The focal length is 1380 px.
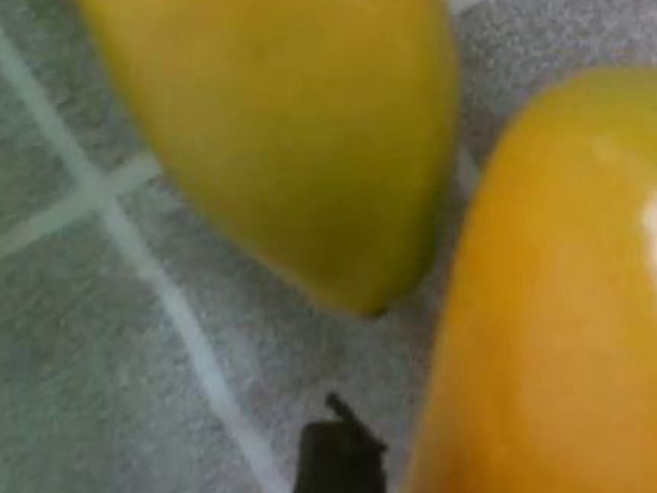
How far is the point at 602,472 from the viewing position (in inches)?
3.58

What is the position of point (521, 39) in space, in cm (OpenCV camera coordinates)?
(1.8, -1.9, 13.0)

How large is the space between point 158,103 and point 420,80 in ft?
0.069

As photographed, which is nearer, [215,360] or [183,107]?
[183,107]

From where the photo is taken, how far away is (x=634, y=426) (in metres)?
0.090

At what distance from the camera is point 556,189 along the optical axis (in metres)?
0.098

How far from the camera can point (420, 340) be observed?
144 millimetres

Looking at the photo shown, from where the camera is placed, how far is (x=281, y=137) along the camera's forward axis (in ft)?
0.358

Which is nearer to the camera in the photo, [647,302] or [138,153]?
[647,302]

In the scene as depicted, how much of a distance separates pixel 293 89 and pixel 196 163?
11 millimetres

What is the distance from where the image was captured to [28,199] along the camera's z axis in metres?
0.150

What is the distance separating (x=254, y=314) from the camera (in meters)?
0.148

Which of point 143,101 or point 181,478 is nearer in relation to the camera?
point 143,101

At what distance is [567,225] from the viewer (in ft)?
0.317

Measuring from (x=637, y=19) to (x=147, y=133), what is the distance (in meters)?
0.046

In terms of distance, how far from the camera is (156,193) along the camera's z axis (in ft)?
0.477

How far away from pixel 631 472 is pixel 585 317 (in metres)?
0.010

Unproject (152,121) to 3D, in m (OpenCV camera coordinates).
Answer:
(-0.014, -0.010, 0.113)

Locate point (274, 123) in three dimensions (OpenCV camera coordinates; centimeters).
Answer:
(-0.4, -1.0, 10.9)
